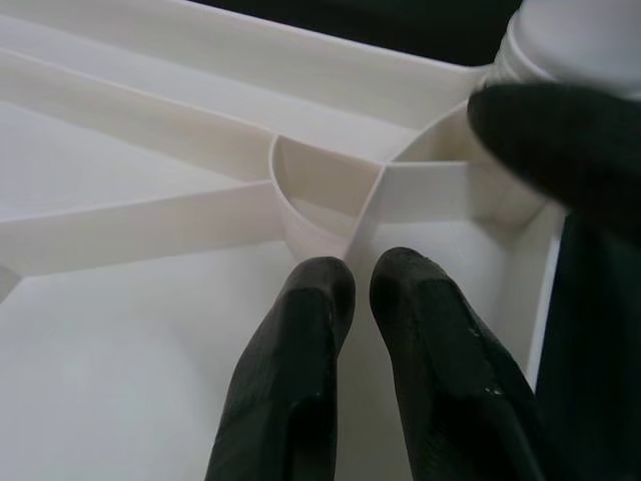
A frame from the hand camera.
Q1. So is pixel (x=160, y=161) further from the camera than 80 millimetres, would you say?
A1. yep

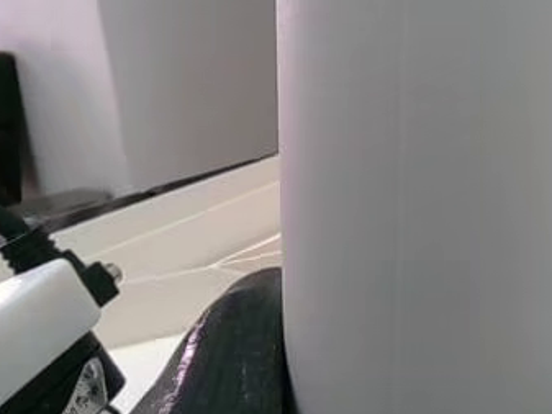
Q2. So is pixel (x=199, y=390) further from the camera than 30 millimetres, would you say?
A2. yep

